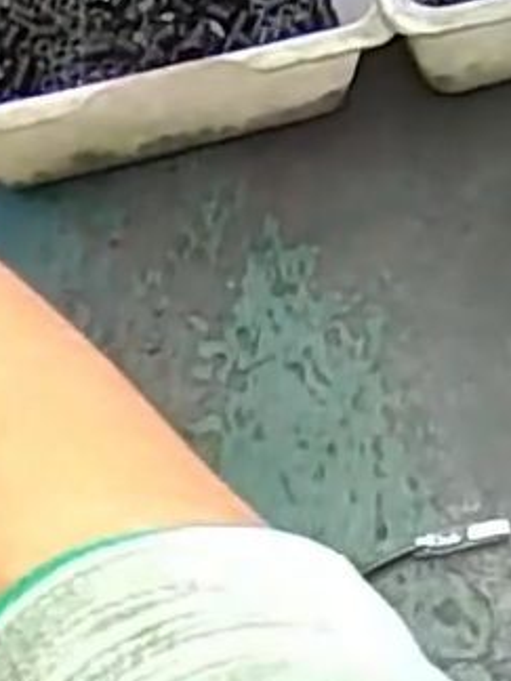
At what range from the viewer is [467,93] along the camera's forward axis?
36.8 centimetres

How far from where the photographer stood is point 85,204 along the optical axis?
372mm

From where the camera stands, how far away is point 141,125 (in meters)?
0.350

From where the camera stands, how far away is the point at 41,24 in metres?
0.375

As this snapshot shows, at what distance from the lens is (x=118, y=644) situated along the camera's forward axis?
0.508 feet

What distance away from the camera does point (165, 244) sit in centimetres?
36.3

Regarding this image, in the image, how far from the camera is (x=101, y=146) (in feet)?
1.169

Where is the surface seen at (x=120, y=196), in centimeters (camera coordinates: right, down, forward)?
(-4.0, -4.3, 37.4)

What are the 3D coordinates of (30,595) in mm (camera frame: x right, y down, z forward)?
(-28, 31, 166)

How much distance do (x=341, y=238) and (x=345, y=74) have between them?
0.047m

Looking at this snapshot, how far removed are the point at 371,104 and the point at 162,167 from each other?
0.213 feet

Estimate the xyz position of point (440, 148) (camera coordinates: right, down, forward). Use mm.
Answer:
(55, -57, 369)

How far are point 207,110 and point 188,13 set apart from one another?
0.138 ft

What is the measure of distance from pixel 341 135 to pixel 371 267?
0.141 ft

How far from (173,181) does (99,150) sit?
2.7 cm

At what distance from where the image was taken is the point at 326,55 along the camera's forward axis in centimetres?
32.6

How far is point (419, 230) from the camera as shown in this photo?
1.183ft
